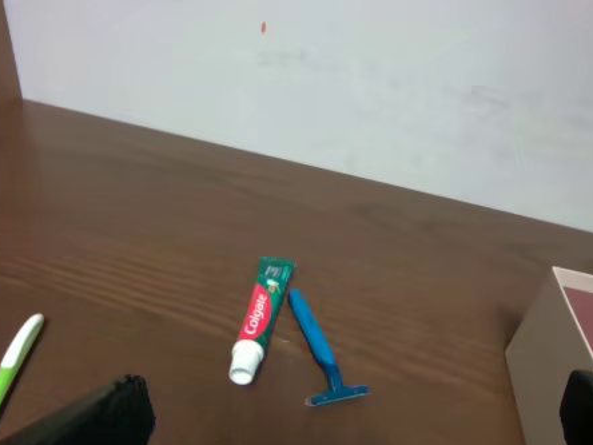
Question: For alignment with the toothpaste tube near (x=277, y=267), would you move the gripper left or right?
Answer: Looks like left.

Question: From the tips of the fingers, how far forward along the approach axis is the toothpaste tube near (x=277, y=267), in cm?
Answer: That'd be 26.7 cm.

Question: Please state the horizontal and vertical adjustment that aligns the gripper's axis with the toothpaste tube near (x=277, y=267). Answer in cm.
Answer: You'd move 6.3 cm left and 11.9 cm down.

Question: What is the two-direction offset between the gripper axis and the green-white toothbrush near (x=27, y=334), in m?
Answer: Go 0.210 m left and 0.106 m down.

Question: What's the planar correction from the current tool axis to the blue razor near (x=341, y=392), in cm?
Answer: It's 0.4 cm left and 14.8 cm down.

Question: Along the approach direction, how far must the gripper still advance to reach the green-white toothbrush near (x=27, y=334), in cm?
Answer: Around 15.5 cm to go.

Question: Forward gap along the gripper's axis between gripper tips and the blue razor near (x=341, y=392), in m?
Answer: 0.148 m from the fingertips.

